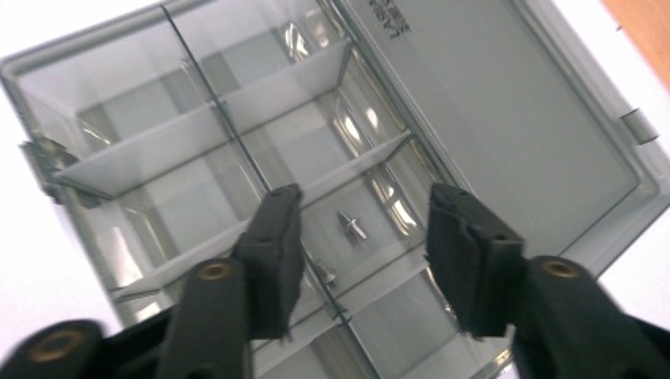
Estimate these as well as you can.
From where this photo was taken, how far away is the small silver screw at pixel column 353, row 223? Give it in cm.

Roughly 17.4 centimeters.

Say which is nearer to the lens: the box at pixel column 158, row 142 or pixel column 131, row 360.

Pixel column 131, row 360.

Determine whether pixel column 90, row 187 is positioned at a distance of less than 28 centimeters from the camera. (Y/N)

Y.

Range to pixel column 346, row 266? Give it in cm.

Roughly 16.9 centimeters.

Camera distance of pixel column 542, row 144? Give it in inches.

Roughly 7.6 inches.

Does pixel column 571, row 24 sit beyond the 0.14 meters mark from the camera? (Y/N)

Y.

